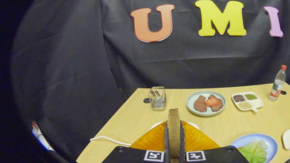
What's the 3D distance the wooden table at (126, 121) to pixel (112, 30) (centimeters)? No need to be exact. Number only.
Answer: 74
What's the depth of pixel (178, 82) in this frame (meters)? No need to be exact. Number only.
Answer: 0.79
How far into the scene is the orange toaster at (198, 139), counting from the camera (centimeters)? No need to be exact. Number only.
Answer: 8
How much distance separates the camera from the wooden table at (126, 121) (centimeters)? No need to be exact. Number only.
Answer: 52
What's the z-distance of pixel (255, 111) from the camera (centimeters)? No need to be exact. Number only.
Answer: 31
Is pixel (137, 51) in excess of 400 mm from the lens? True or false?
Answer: true
